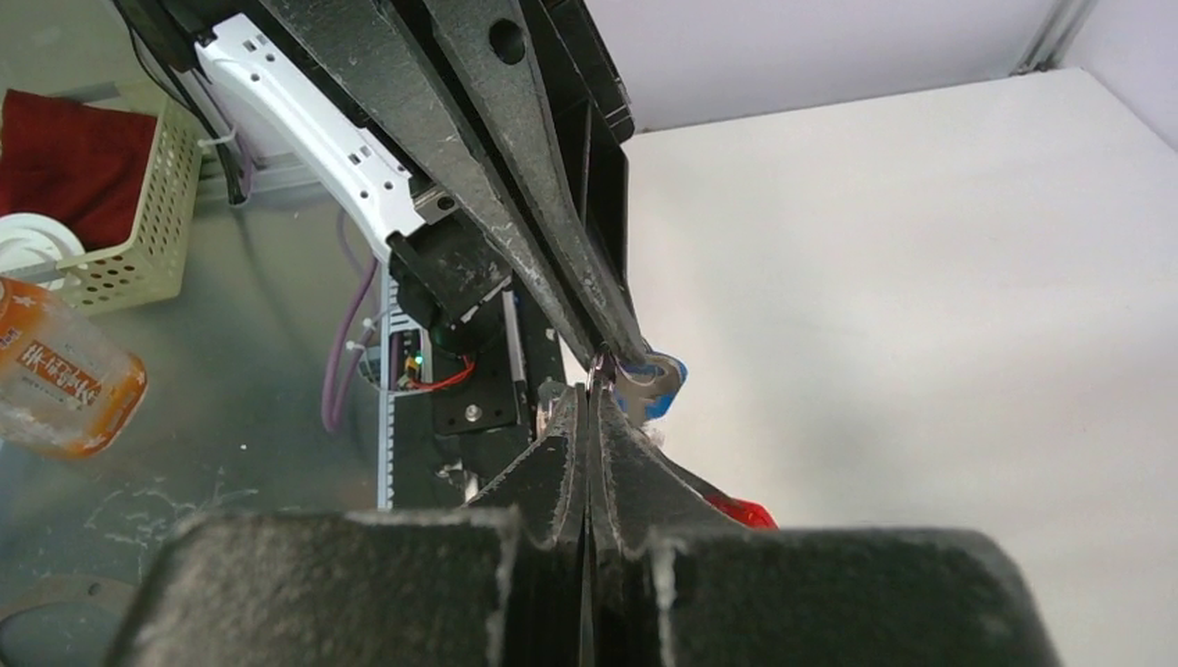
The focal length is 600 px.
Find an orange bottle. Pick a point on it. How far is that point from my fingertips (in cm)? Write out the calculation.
Where the fingertips would meet: pixel (587, 401), depth ≈ 14.9 cm
Orange bottle: pixel (71, 378), depth ≈ 46.3 cm
Forward = object depth − fingertip depth = 46.3 − 14.9 = 31.4 cm
Right of the fingertips ≈ -40.7 cm
Down from the fingertips ≈ 1.8 cm
Total distance = √(forward² + right² + down²) = √(31.4² + (-40.7)² + 1.8²) = 51.4 cm
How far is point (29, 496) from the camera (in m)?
0.491
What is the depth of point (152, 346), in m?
0.568
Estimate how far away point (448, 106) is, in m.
0.135
